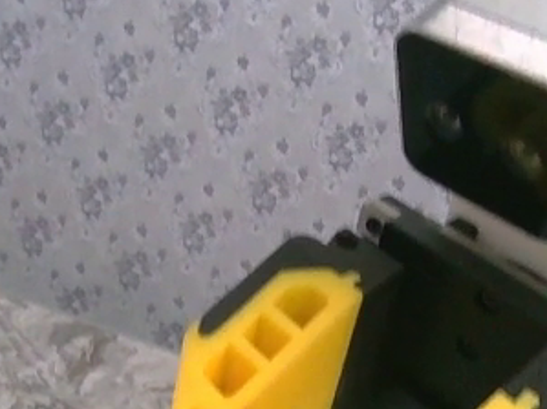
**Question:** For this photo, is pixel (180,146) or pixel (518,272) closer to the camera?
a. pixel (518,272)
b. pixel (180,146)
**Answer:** a

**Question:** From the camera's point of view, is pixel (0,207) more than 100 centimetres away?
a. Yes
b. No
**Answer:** b

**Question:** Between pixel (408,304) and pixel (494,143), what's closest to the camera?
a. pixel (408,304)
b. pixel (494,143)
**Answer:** b

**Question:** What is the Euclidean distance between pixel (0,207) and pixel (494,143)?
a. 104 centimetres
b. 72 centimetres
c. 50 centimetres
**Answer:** b

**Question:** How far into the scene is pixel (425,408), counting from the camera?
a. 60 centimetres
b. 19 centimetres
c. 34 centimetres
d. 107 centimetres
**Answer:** b

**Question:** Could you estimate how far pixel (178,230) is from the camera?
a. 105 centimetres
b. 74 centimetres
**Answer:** b

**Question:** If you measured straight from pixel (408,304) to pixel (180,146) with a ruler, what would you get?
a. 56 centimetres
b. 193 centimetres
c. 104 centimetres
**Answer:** a

